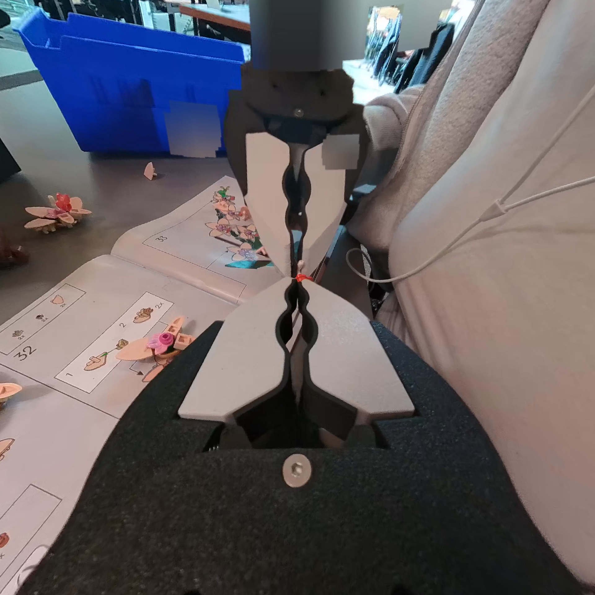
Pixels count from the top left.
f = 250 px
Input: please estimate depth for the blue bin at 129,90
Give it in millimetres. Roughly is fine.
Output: 277mm.
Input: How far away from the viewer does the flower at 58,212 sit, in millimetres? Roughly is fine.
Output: 220mm.
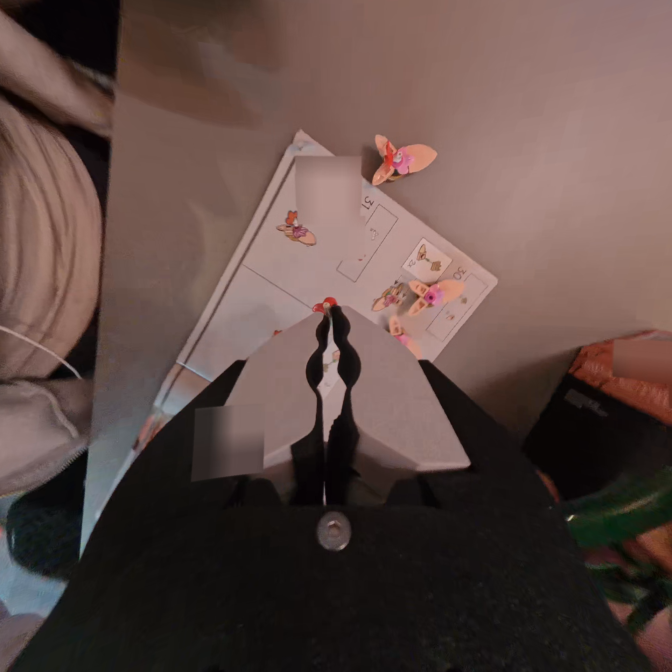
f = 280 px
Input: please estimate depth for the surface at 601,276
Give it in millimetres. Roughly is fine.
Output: 214mm.
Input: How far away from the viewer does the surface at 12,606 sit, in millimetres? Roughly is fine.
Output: 383mm.
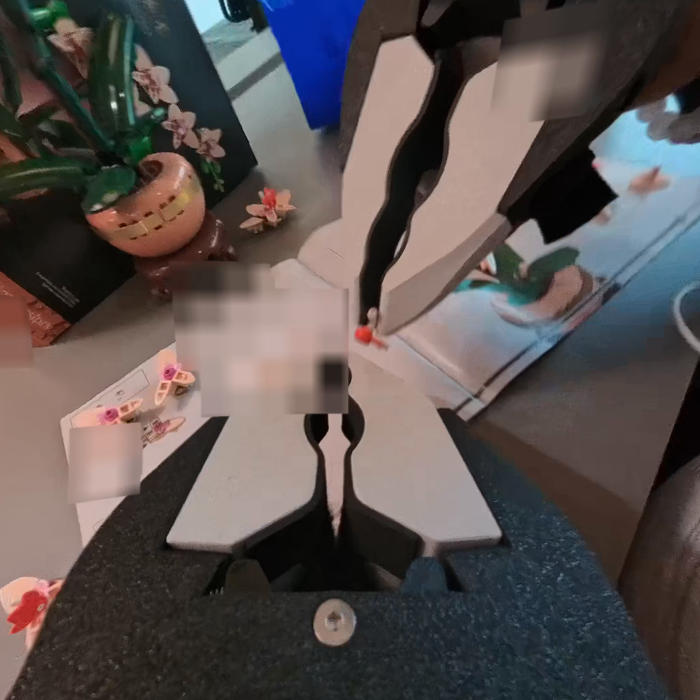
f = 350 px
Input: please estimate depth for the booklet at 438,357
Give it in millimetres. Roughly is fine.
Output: 192mm.
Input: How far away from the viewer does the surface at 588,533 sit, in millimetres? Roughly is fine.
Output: 131mm.
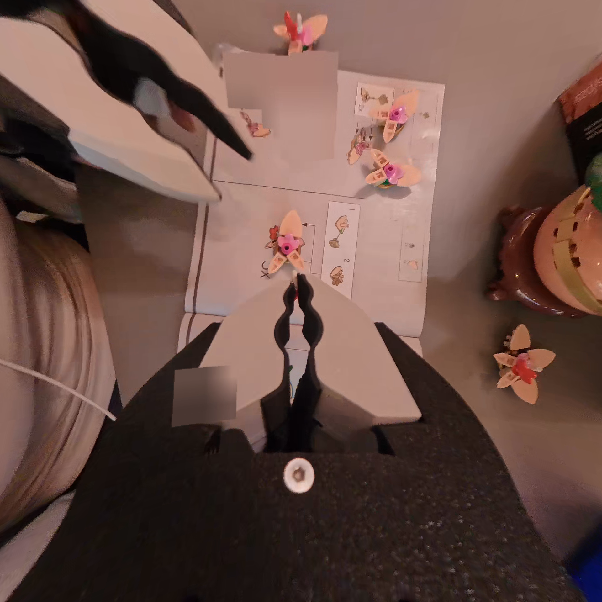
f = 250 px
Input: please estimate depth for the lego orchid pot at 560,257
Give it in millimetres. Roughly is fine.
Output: 137mm.
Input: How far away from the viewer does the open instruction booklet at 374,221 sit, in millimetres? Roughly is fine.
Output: 193mm.
